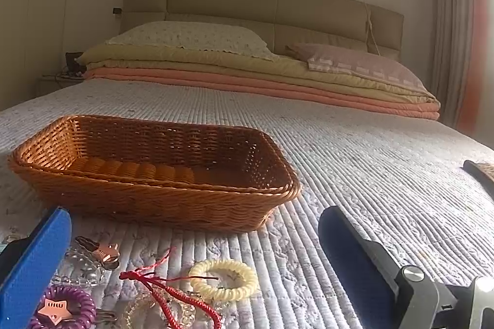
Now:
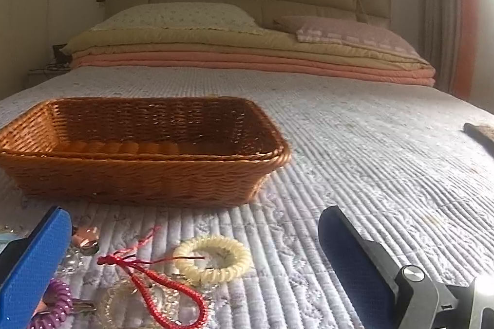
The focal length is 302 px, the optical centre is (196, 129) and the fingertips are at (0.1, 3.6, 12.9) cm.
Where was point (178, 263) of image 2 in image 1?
[193, 282]
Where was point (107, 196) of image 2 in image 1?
[127, 216]
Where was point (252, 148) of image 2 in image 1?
[262, 179]
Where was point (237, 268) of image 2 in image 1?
[247, 290]
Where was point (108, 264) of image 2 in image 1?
[129, 279]
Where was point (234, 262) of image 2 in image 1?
[243, 284]
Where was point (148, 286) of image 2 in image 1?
[166, 301]
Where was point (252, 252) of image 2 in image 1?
[258, 275]
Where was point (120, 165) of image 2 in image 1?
[144, 190]
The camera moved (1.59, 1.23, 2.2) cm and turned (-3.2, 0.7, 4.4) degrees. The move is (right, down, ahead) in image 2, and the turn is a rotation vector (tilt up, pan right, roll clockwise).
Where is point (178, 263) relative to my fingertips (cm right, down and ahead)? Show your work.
In image 1: (193, 282)
Lens distortion: too large to triangulate
Depth ≈ 19.2 cm
Right of the camera ≈ -1.3 cm
Down from the camera ≈ 9.2 cm
Offset = (right, down, depth) − fingertips = (-1.3, 9.2, 19.2) − (0.1, 3.6, 12.9) = (-1.4, 5.6, 6.3) cm
Is that point where the fingertips would close? no
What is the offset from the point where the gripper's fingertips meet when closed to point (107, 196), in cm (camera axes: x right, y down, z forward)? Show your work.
In image 1: (127, 216)
Lens distortion: small
Corrected for the turn = (127, 216) rotated by (3.2, -0.7, -4.4) degrees = (130, 203)
Shift in x = 130 − 107 = 23 px
Pixels from centre = 130 − 196 = -66 px
Depth = (focal length × move right − pixels from centre × move ahead) ÷ shift = (302 × 1.59 − (-66) × 2.2) ÷ 23 = (480.18 − (-145.2)) ÷ 23 = 625.38 ÷ 23 = 27.2 cm
Right of the camera ≈ -8.4 cm
Down from the camera ≈ 6.4 cm
Offset = (right, down, depth) − fingertips = (-8.4, 6.4, 27.2) − (0.1, 3.6, 12.9) = (-8.5, 2.8, 14.3) cm
Is that point where the fingertips would close? no
